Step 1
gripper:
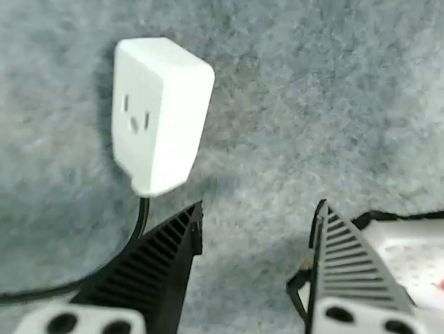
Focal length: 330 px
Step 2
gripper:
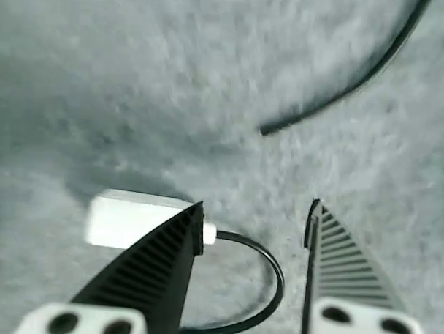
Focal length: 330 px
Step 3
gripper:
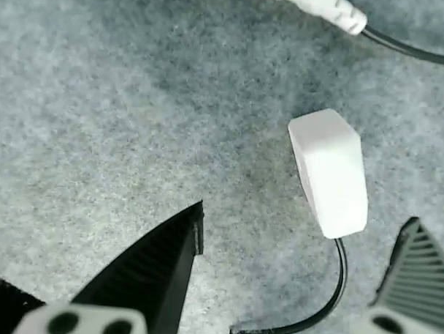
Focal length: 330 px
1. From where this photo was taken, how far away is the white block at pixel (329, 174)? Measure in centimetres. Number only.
11.6
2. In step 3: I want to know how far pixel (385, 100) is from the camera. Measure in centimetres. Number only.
13.5
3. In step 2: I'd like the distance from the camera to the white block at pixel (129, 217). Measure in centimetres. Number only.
15.0
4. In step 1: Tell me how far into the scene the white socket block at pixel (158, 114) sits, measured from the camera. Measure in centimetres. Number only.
10.6
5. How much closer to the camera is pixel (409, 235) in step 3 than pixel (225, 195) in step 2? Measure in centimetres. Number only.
6.3
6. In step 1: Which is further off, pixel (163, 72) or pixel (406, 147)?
pixel (406, 147)
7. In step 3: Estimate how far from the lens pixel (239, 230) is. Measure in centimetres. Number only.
16.7
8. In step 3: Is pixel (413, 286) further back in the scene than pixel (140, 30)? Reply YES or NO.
NO
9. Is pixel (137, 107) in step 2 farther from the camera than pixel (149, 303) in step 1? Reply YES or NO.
YES
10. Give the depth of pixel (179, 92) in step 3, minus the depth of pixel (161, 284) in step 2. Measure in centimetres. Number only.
4.1
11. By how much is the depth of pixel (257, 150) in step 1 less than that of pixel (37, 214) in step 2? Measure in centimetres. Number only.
2.5
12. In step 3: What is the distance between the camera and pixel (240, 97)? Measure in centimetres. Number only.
13.4
